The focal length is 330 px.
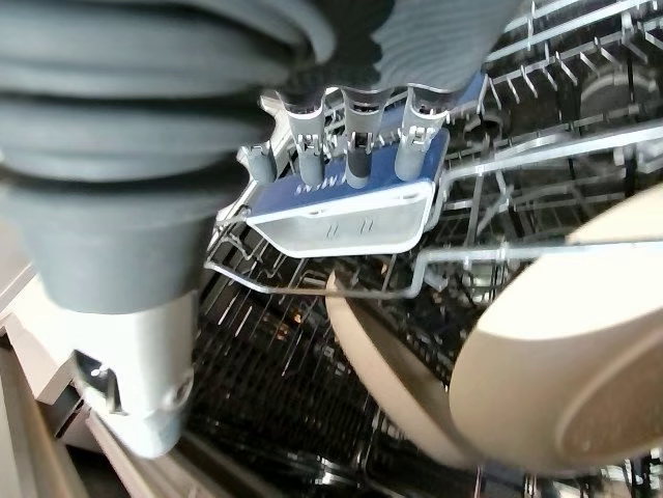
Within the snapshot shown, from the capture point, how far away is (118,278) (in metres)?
0.062

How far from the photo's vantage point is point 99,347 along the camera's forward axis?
73mm

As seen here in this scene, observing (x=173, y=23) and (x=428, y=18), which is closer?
(x=173, y=23)

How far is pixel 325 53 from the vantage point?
0.058 meters

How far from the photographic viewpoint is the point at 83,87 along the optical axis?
4.2 centimetres

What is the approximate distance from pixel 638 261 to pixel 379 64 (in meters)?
0.155

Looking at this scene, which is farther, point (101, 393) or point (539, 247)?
point (539, 247)

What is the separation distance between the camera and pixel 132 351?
0.246 feet

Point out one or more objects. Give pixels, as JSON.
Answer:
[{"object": "blue cutlery tray", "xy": [352, 223]}]

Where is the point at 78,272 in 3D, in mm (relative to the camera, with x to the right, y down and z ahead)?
(-43, 1, 60)

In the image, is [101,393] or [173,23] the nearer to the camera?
[173,23]

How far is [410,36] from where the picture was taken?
0.218 ft

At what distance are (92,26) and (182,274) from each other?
4.3 centimetres

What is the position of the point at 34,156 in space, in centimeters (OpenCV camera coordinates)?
(-4.1, -1.6, 4.7)

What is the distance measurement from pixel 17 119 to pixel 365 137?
13.7cm

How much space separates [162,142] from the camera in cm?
4.9

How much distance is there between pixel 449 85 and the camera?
0.082 meters

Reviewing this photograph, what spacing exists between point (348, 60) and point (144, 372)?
0.283 ft
